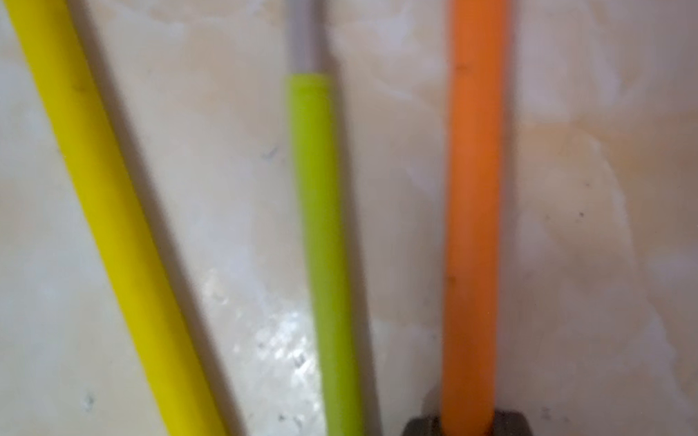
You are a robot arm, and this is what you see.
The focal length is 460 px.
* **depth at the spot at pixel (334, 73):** 0.093 m.
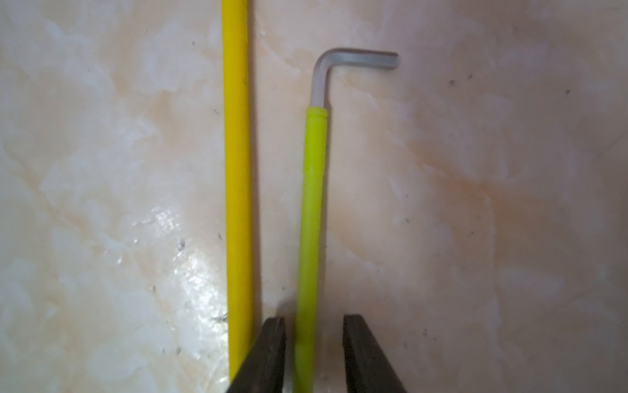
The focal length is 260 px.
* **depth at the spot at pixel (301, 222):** 0.094 m.
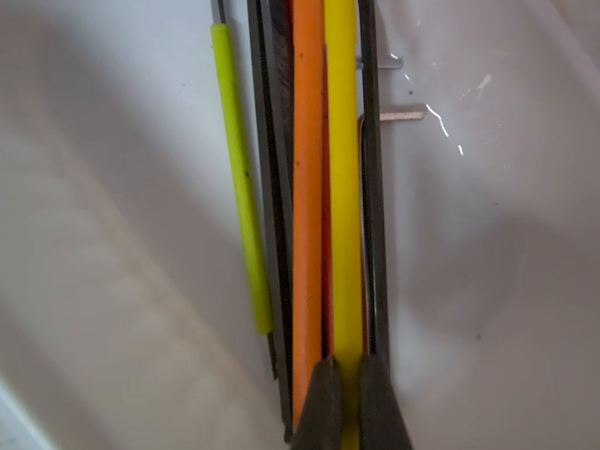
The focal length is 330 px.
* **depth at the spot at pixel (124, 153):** 0.143 m.
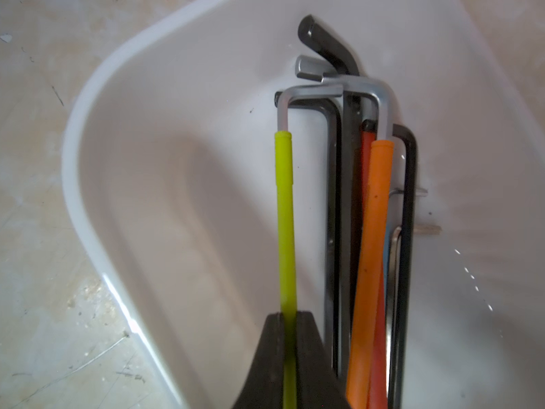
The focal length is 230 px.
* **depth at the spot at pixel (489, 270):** 0.145 m.
